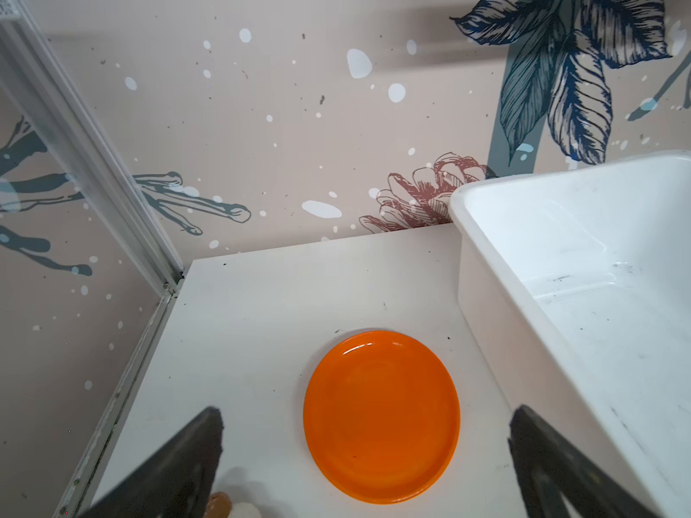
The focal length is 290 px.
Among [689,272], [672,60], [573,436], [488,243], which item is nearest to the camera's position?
[573,436]

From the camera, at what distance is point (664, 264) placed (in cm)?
34.1

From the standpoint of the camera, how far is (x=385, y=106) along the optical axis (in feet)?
1.307

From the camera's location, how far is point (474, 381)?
30.6cm

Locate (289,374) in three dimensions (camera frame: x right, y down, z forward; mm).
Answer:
(-62, 122, 340)

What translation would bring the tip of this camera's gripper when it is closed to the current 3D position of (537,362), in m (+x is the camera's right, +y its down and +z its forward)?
(0.137, 0.023, 0.112)

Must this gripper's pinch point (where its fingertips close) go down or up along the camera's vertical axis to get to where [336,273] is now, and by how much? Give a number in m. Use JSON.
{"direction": "up", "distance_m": 0.028}

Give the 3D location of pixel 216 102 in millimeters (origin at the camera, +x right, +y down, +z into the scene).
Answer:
(-163, -187, 381)

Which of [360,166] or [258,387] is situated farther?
[360,166]

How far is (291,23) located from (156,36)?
149 millimetres

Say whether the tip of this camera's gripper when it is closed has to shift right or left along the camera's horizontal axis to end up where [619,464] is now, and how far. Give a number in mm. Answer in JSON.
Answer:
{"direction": "right", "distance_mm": 130}

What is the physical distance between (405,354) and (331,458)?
0.388ft

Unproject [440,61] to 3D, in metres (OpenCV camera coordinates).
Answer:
(0.126, -0.243, 0.370)

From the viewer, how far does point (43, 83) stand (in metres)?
0.333

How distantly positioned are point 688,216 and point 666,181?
0.046 metres

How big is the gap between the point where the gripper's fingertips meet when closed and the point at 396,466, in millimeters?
207

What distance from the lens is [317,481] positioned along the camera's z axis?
26.5 cm

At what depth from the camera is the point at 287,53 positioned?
0.354 metres

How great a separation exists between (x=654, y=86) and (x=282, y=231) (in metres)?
0.617

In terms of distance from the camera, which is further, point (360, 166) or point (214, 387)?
point (360, 166)

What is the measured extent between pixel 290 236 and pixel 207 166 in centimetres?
15.8

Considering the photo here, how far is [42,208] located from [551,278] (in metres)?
0.614

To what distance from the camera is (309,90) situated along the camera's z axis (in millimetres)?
380

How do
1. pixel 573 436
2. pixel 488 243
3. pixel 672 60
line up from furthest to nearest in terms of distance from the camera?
pixel 672 60 → pixel 488 243 → pixel 573 436

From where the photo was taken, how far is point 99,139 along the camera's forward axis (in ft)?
1.259

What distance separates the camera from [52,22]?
0.321 metres

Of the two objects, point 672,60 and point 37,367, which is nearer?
point 37,367
